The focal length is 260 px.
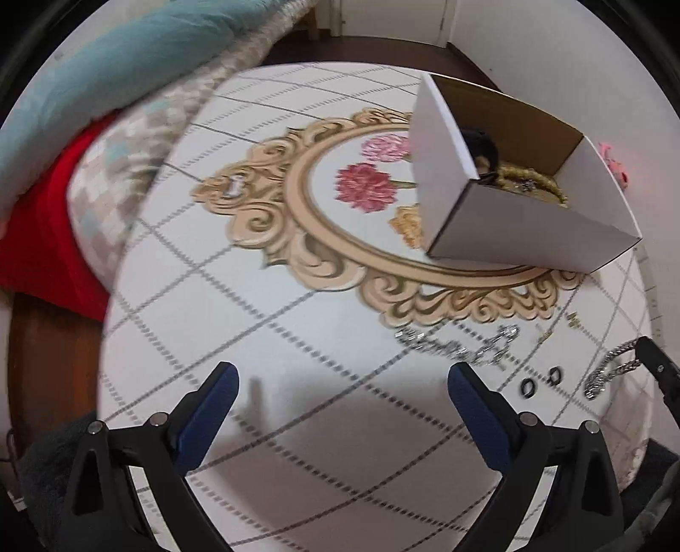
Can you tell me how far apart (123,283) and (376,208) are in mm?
199

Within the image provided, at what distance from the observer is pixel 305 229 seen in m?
0.164

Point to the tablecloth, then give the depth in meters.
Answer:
(298,331), 0.142 meters

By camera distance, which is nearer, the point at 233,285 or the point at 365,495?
the point at 365,495

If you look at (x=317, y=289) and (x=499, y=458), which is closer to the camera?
(x=499, y=458)

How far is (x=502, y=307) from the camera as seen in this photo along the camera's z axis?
148mm

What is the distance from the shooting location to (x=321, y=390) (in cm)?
13.1

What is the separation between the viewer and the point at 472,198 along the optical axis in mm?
101

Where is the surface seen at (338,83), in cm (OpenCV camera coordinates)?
(-0.4, -23.9, 23.5)

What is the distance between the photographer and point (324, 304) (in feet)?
0.483

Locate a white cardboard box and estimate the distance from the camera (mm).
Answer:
(451, 170), 109 mm

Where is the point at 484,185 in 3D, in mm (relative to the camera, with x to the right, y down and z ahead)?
(61, -44, 93)

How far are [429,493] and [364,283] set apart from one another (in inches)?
5.25

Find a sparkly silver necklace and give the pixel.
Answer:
(459, 346)

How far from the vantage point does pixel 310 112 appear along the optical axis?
211 mm

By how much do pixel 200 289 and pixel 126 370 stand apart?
8.3 centimetres

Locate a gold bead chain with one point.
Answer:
[531,178]

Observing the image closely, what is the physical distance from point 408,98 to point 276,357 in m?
0.287

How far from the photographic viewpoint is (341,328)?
0.468 feet

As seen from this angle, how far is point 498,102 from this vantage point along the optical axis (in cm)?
13.8

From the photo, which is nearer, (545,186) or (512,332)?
(512,332)
